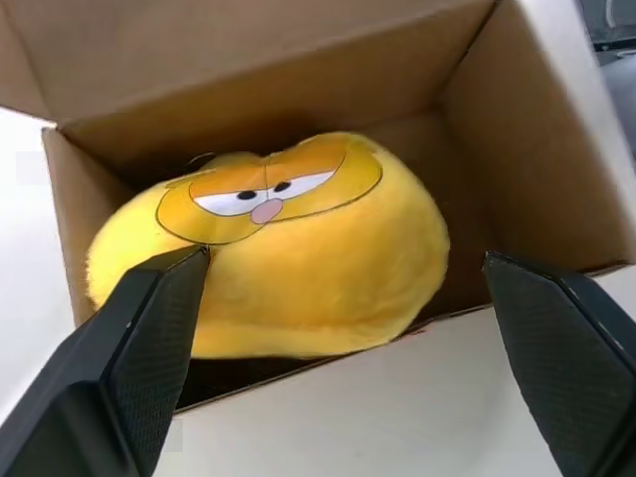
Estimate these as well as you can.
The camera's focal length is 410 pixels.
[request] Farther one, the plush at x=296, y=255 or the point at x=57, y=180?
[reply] the point at x=57, y=180
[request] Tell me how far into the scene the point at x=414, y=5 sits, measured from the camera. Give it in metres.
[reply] about 0.13 m
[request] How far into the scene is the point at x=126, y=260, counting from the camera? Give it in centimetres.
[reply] about 11 cm
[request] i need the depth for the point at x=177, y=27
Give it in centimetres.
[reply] about 13 cm
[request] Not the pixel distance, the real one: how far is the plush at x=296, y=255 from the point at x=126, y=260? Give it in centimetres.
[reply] about 5 cm
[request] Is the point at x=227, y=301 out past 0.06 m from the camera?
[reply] yes
